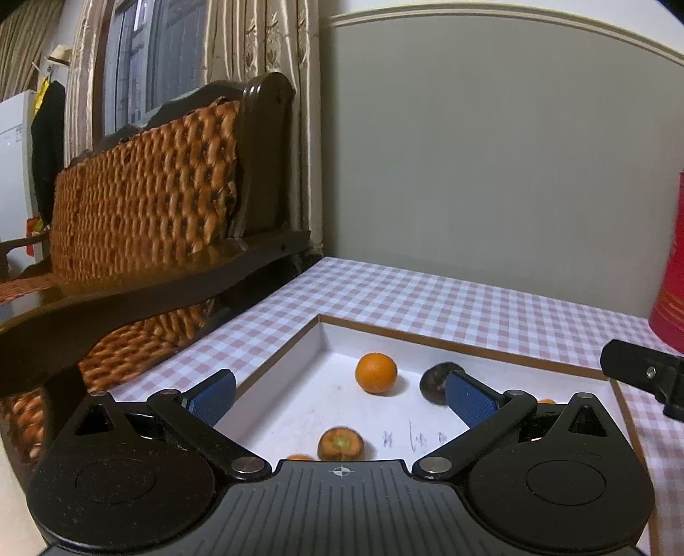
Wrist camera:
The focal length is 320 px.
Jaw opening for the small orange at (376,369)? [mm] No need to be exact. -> 38 mm
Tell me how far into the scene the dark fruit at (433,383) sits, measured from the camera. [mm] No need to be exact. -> 271 mm
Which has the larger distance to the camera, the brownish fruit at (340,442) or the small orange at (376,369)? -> The small orange
